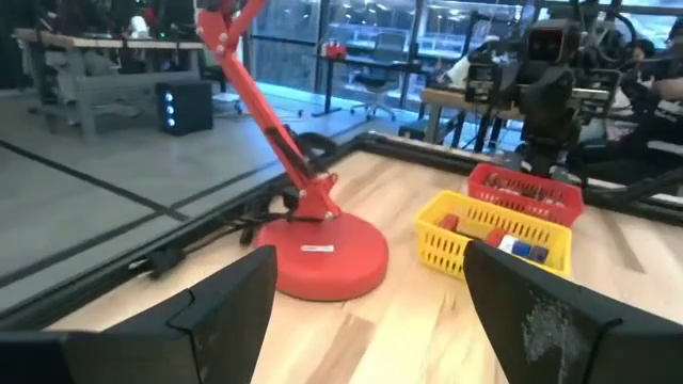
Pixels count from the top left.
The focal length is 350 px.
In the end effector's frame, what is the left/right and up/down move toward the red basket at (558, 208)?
right: 27.2 cm; down: 11.6 cm
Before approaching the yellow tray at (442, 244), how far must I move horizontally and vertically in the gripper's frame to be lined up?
right: 9.3 cm; down: 11.8 cm
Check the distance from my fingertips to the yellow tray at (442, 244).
about 27.5 cm
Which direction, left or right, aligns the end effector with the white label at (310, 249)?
left
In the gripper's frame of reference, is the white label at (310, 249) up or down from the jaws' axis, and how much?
down: 11.9 cm
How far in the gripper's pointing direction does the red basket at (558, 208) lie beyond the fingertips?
about 32.5 cm
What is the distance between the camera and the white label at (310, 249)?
about 35.7 cm
